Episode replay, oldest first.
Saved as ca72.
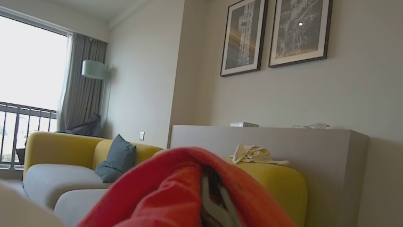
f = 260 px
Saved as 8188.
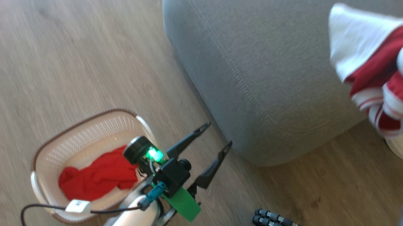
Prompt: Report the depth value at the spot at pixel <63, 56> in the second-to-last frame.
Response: 3.51 meters.

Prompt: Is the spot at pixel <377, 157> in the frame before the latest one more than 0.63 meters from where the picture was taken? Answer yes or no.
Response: Yes.

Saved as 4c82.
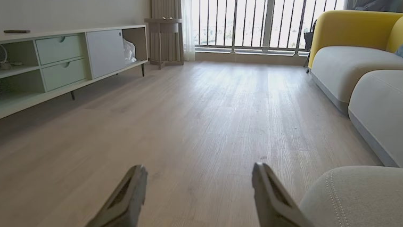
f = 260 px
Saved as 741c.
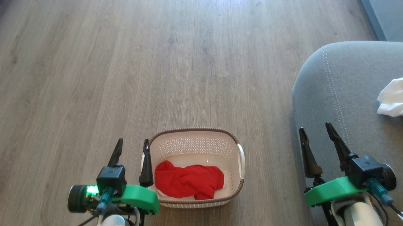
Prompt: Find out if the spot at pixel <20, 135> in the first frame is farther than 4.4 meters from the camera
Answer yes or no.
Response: No.

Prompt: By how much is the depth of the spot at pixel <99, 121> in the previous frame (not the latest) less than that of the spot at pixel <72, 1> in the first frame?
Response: 1.69 meters.

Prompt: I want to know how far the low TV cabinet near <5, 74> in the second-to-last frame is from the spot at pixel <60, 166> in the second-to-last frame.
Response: 0.54 meters.

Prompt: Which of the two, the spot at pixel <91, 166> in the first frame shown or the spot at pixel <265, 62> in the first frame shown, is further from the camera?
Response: The spot at pixel <91, 166> in the first frame shown.

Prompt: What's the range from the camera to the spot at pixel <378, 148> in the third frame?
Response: 1.13 meters.

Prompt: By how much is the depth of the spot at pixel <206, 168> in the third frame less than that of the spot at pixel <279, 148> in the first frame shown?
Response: 0.30 meters.

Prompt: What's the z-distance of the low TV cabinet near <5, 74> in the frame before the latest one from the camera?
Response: 1.24 meters.

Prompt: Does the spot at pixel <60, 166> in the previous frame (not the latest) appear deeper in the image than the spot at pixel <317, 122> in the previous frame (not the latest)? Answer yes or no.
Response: No.

